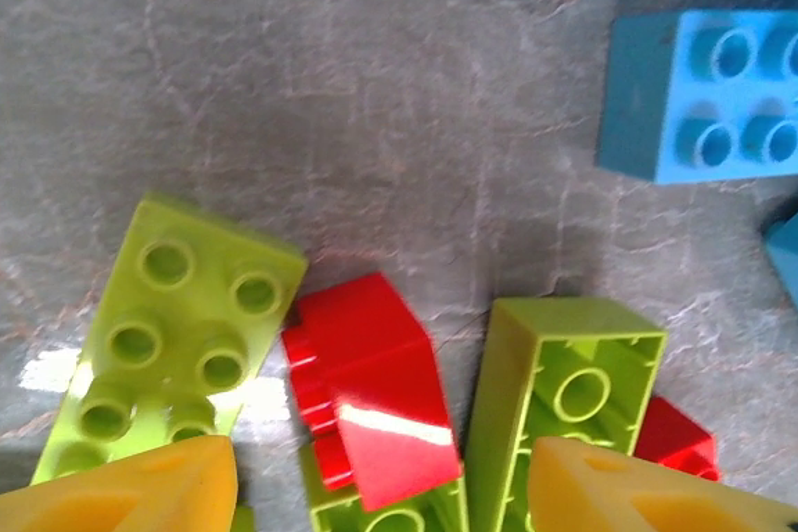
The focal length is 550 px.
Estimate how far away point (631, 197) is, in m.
0.128
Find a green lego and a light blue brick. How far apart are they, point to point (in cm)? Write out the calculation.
Green lego: at (201, 287), depth ≈ 9.9 cm
Light blue brick: at (715, 92), depth ≈ 10.3 cm
Gap in the image plane ≈ 10.3 cm
Depth gap = 10.3 − 9.9 = 0.4 cm
Straight-line distance = √(gap in the image plane² + depth gap²) = √(10.3² + 0.4²) = 10.3 cm
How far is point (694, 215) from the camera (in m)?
0.135
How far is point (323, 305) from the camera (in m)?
0.109
